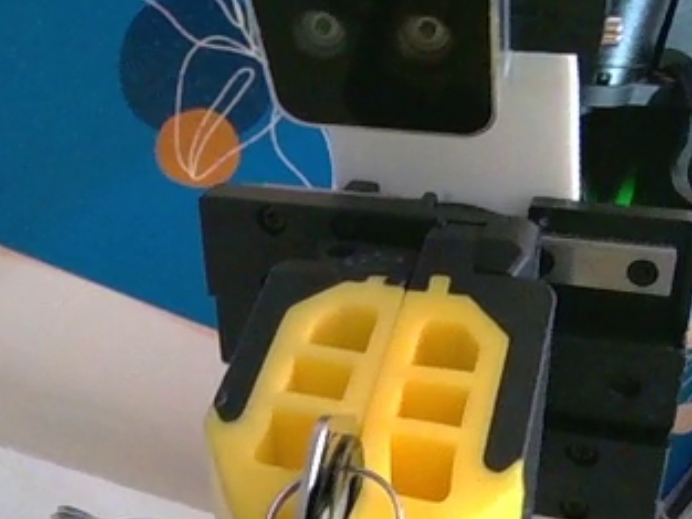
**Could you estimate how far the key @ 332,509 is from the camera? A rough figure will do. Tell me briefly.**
Close to 12 cm.

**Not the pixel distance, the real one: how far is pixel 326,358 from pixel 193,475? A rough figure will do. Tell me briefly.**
About 65 cm apart.

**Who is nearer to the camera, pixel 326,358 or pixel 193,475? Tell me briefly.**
Pixel 326,358 is nearer.

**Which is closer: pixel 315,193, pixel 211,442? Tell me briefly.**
Pixel 211,442 is the nearer one.

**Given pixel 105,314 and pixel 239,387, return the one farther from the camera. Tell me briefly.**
The farther one is pixel 105,314.

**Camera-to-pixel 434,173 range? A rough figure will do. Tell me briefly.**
The camera is 19 cm from pixel 434,173.

